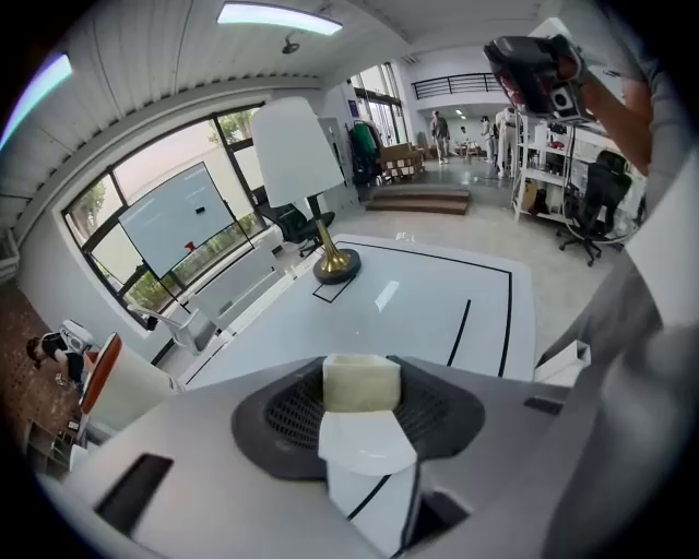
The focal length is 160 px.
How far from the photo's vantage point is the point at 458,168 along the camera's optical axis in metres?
3.45

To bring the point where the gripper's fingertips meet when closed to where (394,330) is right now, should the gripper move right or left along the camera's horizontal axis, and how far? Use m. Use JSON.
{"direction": "right", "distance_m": 0.069}

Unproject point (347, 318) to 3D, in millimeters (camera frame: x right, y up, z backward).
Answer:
(-9, -80, -332)

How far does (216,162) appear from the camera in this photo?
1.78 m

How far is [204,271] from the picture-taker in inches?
84.29

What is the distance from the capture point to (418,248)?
1.420ft

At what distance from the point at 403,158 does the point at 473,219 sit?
2.08m

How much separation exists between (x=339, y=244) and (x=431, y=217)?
232.3cm

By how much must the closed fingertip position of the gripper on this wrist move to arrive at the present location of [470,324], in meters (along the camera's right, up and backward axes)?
(0.198, -0.026, -0.138)

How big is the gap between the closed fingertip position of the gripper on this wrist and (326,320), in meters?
0.24

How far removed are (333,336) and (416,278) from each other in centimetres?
21.9

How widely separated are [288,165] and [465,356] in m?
0.41

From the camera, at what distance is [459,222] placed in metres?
2.06

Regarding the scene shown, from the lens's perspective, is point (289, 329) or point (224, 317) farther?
point (224, 317)

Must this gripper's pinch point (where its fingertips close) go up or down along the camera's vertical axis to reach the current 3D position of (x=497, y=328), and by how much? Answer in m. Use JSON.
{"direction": "down", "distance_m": 0.031}

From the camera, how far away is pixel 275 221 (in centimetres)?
175.5

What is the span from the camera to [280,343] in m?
0.32

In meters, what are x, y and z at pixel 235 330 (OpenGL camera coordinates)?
(-0.306, -0.134, -0.369)

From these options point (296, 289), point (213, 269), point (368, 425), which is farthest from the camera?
point (213, 269)

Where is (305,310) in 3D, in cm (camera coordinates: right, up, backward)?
(-11.0, -7.3, -37.3)

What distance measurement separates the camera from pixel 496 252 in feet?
4.92

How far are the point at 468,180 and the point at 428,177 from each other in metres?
0.87

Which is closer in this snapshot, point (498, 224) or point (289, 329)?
point (289, 329)

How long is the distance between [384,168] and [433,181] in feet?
3.70

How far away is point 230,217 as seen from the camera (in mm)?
1778

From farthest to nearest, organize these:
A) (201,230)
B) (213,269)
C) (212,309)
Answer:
(213,269)
(201,230)
(212,309)
